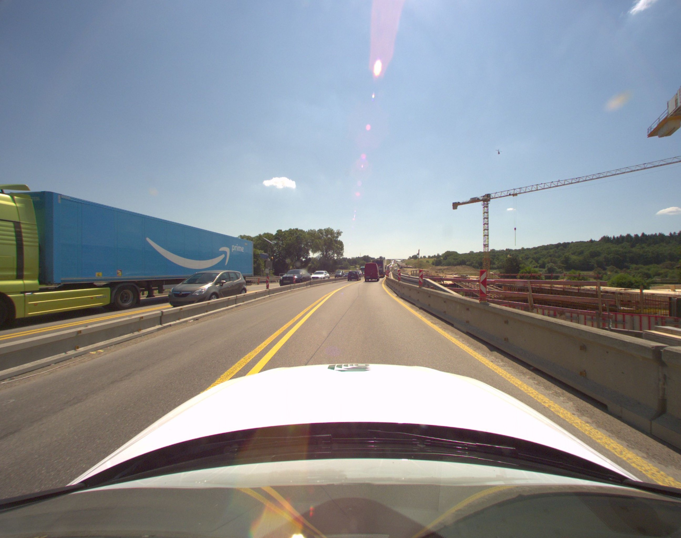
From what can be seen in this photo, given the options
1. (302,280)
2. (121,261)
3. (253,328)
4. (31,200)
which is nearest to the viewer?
(253,328)

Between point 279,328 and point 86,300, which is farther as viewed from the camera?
point 86,300

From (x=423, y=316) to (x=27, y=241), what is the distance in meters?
12.0

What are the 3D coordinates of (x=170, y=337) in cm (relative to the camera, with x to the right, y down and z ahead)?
(-410, 162, 598)

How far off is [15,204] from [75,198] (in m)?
1.49

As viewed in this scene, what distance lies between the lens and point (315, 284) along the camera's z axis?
25.9 metres

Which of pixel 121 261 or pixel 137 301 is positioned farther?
pixel 137 301

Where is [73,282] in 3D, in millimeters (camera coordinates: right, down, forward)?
(-9124, 489, 8571)

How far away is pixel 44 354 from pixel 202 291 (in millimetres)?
6579

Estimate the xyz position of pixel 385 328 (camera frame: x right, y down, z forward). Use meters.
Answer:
(1.03, 1.54, 6.53)

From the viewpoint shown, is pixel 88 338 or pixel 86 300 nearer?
pixel 88 338

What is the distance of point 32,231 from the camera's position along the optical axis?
295 inches

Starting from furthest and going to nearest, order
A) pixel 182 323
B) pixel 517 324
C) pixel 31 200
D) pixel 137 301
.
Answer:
pixel 137 301
pixel 31 200
pixel 182 323
pixel 517 324

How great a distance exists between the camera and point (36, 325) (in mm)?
7665

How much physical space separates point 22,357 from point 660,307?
30.5 meters

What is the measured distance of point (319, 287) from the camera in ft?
76.9

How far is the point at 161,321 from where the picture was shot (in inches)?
266

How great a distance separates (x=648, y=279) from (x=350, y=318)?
8866 cm

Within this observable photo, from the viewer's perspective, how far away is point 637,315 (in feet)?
52.9

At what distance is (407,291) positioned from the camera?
1261cm

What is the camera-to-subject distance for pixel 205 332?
6321 millimetres

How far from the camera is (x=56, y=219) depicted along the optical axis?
27.4ft

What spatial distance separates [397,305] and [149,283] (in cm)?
1303
